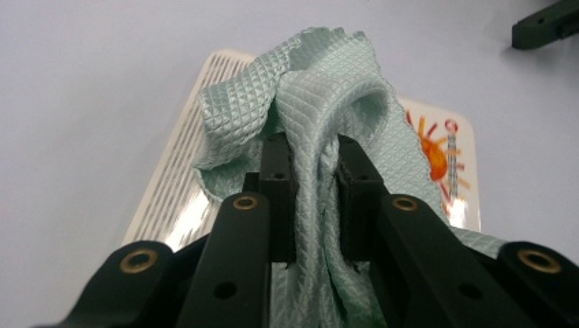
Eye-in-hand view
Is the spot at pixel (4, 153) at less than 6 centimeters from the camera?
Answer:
No.
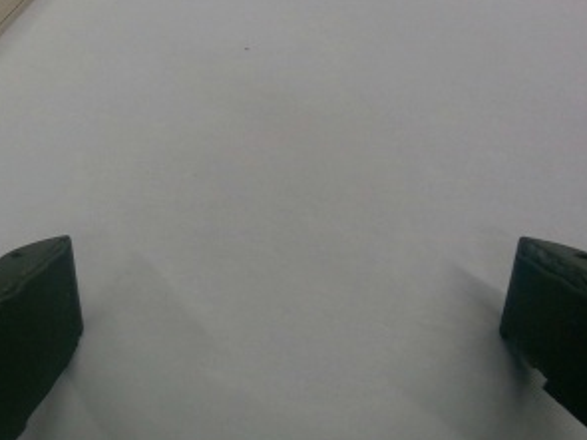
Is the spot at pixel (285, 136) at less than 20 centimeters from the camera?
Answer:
Yes.
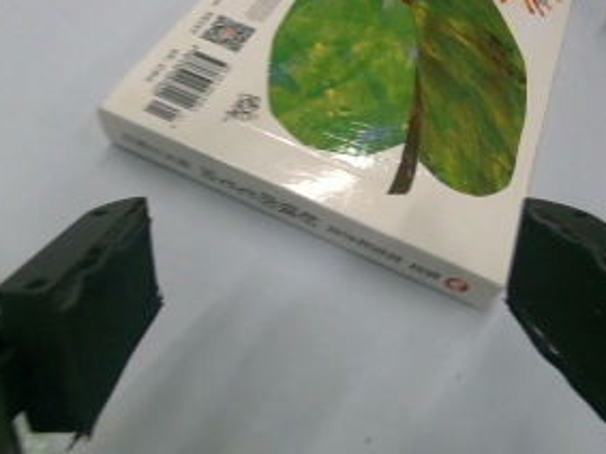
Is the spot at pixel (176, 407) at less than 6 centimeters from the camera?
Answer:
No.
